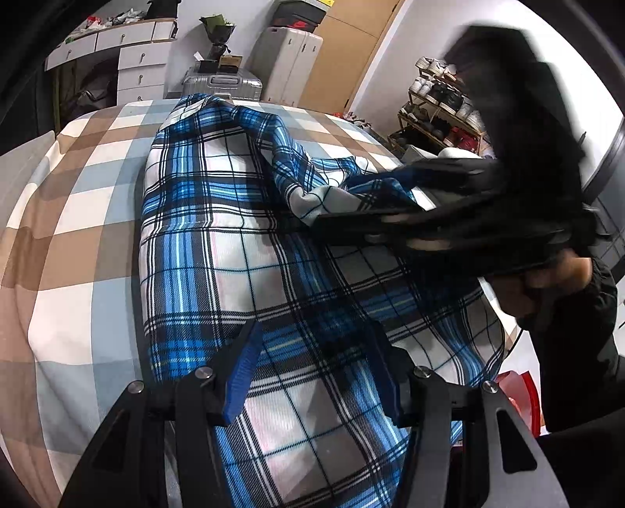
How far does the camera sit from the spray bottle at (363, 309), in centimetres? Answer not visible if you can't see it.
not visible
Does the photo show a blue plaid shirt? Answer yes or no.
Yes.
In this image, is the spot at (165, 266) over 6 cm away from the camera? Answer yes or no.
Yes.
